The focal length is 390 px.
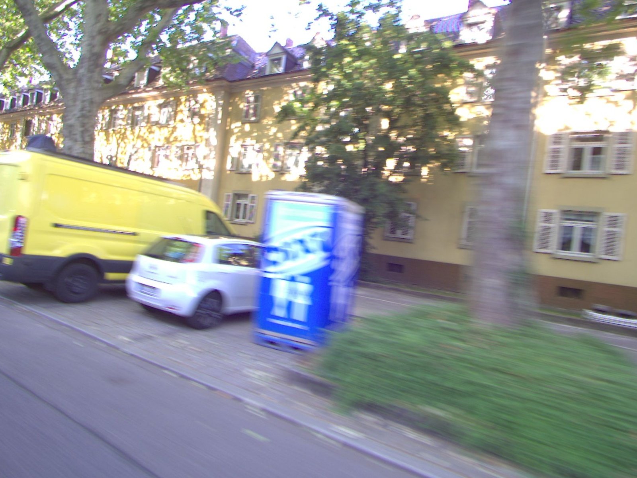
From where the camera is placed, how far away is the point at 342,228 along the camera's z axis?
228 inches

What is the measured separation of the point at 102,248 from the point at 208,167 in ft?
58.6

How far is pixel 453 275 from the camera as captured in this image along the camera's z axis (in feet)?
53.9

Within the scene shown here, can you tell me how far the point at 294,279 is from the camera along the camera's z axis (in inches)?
224

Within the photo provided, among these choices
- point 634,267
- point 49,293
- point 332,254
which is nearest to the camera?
point 332,254

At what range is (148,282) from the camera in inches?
250

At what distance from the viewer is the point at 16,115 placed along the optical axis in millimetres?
39312

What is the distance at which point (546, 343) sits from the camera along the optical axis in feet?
14.4

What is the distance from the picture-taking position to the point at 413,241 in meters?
17.5

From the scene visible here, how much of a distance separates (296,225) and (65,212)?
4238 mm

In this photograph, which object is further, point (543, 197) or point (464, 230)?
point (464, 230)

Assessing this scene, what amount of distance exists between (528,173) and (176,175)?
24652mm

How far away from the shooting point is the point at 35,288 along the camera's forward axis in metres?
8.11

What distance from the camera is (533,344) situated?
4.12m

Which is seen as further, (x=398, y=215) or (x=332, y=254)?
(x=398, y=215)

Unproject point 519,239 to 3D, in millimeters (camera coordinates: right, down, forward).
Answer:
(2466, 13, 4745)

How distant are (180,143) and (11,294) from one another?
20380mm

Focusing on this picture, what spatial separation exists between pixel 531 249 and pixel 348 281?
2.64m

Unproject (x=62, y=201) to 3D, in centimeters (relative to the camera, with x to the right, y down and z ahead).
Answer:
(-438, -62, 688)

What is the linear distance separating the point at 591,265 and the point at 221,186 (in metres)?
19.5

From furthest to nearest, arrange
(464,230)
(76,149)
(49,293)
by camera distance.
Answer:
(464,230)
(76,149)
(49,293)

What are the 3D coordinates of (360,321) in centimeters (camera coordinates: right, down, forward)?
(91, 170, 836)
